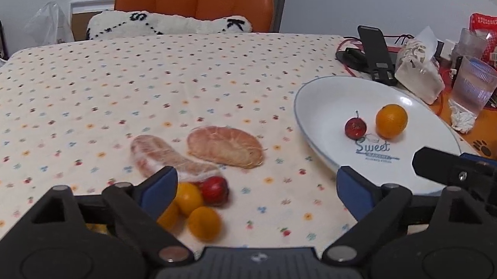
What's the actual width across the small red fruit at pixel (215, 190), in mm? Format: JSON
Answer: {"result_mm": 21}
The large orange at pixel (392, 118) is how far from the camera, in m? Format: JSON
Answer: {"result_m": 0.304}
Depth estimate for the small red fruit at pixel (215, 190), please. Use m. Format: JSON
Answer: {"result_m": 0.210}
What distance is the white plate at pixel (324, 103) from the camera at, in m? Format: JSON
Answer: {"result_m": 0.341}
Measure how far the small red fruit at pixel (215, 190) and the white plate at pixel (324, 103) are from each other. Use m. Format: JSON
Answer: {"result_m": 0.184}
